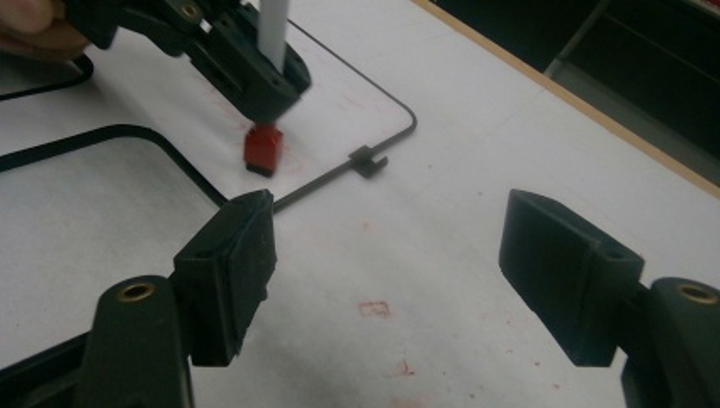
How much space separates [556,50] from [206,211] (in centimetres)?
160.7

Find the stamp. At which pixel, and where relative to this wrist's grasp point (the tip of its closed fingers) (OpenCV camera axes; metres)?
[264, 147], offset (-0.054, -0.033, 0.063)

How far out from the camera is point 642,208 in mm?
300

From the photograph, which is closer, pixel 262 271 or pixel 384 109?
pixel 262 271

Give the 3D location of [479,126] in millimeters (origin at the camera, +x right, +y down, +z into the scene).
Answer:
(98, -63, 301)

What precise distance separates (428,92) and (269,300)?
22.8 centimetres

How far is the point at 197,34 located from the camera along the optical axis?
130mm

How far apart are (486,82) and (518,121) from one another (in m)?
0.060

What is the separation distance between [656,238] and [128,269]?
0.342 m

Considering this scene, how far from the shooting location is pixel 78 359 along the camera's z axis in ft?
0.192

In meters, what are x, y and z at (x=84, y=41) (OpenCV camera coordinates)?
(-0.126, -0.074, 0.167)

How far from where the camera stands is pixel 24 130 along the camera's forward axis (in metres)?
0.164

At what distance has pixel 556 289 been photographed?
0.079 meters

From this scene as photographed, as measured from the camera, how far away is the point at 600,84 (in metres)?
1.391

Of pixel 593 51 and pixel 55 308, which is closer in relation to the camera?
pixel 55 308

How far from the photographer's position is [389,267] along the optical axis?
18.1cm

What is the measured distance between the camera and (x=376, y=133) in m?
0.245
